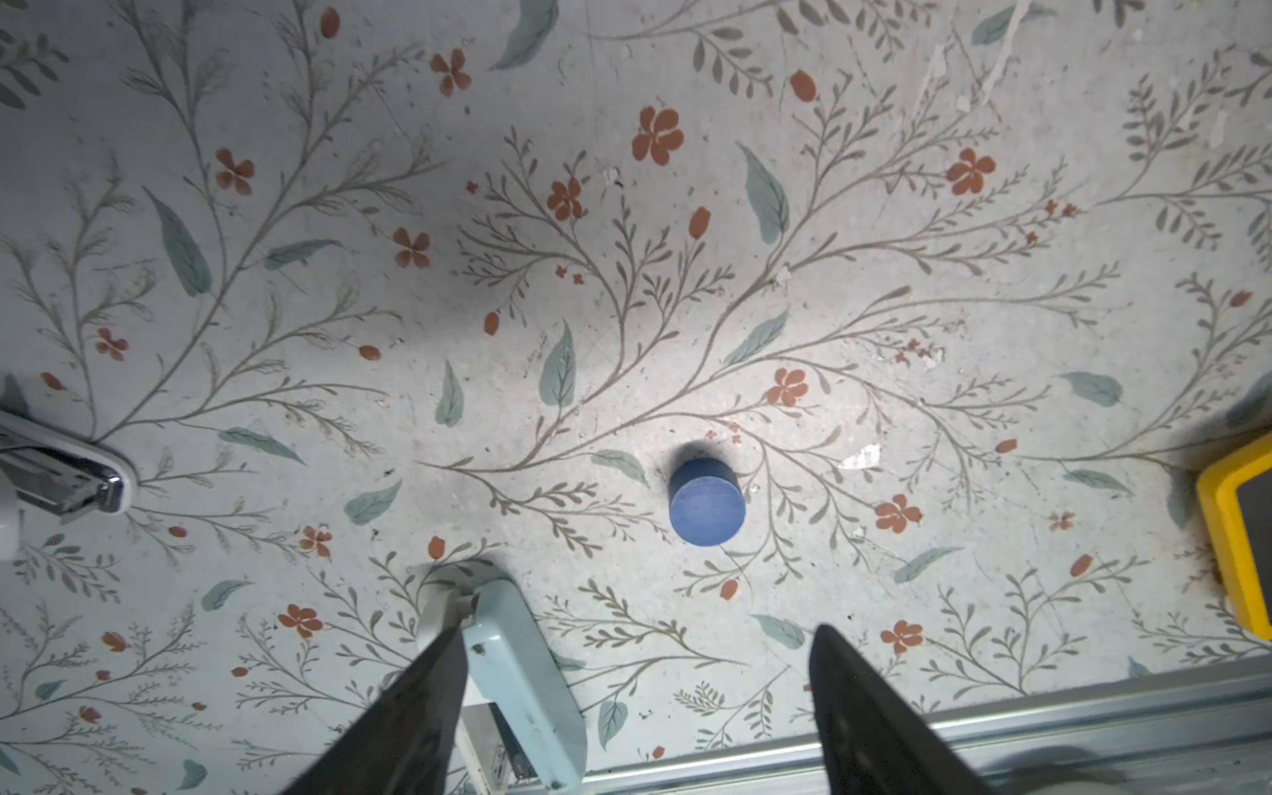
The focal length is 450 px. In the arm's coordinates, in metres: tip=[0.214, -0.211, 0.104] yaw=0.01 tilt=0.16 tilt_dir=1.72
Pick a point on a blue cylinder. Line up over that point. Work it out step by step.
Blue cylinder: at (709, 506)
Spot straight below the gripper: (636, 455)
Offset right in the picture: about 0.029 m
Offset up in the picture: about -0.014 m
Picture right, in the arm's axes = (cos(yaw), sin(yaw)) = (cos(0.01), sin(0.01)) = (1.000, 0.010)
Picture up, in the arm's axes = (-sin(yaw), cos(yaw)) = (-0.010, 1.000)
Move = offset right * picture right + offset up * picture up = 0.029 * (1.000, 0.010) + (-0.014) * (-0.010, 1.000) = (0.029, -0.014) m
New position = tip + move = (0.214, -0.211) + (0.029, -0.014) = (0.243, -0.225) m
Distance to move = sqrt(0.029^2 + (-0.014)^2) = 0.032 m
Lined up before moving (within 0.02 m)? 0.032 >= 0.02, so no
